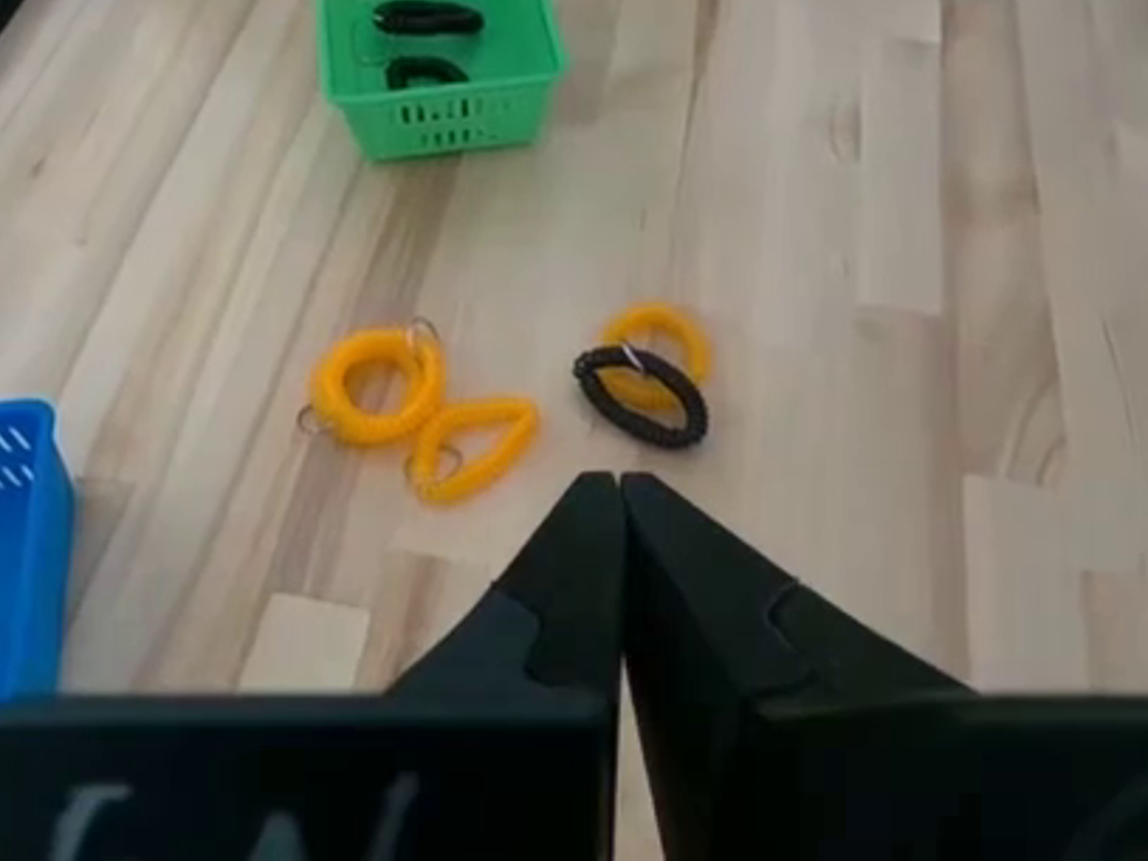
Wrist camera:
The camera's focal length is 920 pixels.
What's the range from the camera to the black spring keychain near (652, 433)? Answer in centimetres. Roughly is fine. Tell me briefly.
The camera sees the black spring keychain near (652, 433) at a depth of 39 centimetres.
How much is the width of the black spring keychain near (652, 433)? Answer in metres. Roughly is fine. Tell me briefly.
The real-world width of the black spring keychain near (652, 433) is close to 0.03 metres.
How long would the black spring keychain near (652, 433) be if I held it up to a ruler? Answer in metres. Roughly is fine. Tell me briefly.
A ruler laid along the black spring keychain near (652, 433) would read about 0.06 metres.
